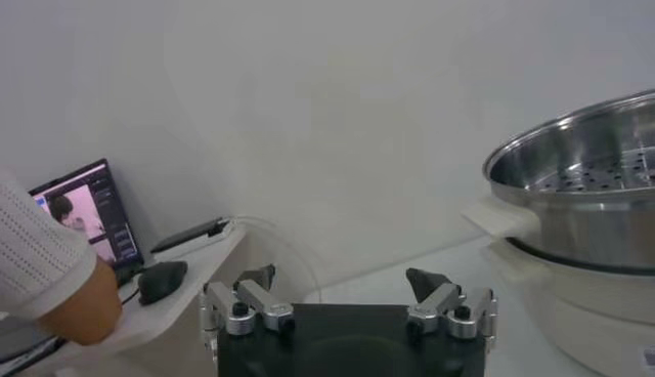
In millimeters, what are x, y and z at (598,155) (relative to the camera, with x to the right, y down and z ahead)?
(360, -46, 445)

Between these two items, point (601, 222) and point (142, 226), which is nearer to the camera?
point (601, 222)

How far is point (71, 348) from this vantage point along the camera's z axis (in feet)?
1.44

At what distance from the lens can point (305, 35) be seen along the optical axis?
63.4cm

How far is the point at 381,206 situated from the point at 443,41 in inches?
13.08

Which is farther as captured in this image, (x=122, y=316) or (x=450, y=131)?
(x=450, y=131)

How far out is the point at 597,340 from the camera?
327 millimetres

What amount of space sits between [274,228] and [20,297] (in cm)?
44.6

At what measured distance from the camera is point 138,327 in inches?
16.62

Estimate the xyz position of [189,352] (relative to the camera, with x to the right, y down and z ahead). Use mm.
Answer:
(-350, 408, 839)

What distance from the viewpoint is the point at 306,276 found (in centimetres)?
77.0

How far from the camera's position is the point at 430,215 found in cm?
69.5

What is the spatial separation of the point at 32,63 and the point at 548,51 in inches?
40.45

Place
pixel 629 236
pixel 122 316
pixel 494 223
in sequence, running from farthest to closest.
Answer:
pixel 122 316, pixel 494 223, pixel 629 236

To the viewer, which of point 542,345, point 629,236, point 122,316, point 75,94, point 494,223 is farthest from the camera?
point 75,94

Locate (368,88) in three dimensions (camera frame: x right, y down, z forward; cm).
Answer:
(7.6, -19.4, 64.4)

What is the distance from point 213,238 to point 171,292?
0.598 feet

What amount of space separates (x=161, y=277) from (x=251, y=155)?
0.988ft

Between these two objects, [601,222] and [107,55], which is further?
[107,55]

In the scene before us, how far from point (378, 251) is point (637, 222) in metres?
0.51

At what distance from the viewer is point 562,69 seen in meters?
0.59

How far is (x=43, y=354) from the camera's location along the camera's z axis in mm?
464

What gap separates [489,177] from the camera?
0.39 meters
